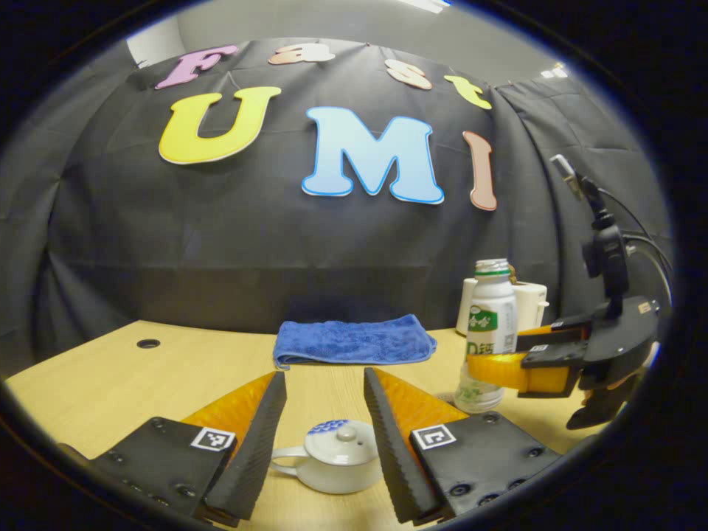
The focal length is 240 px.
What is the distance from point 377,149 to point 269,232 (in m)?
0.40

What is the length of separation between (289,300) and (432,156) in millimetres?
630

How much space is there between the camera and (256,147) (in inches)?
19.87

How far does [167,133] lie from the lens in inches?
15.76

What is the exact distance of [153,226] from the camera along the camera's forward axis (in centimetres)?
42.5

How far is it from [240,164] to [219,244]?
24.2 centimetres

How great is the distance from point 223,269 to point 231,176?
27.1 centimetres

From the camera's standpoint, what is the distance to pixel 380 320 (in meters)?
0.61

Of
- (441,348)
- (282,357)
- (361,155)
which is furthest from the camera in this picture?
(361,155)

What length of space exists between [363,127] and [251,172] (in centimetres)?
35.8

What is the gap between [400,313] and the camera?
62.6 cm

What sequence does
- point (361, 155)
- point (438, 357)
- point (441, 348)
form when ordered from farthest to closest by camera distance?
point (361, 155) > point (441, 348) > point (438, 357)

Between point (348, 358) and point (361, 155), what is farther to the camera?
point (361, 155)

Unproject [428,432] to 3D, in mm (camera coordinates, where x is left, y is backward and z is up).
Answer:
(-32, -65, -72)

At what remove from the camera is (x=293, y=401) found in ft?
0.93

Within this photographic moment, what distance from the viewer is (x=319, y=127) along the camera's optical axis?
21.55 inches

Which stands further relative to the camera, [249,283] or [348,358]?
[249,283]

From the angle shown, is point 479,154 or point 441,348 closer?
point 441,348

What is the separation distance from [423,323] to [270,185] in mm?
600

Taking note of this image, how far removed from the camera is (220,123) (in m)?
0.47

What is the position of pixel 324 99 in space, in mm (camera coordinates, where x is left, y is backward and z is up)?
(64, -550, 591)

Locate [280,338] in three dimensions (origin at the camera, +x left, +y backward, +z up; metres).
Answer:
(0.158, -0.474, -0.186)

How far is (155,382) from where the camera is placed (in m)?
0.23
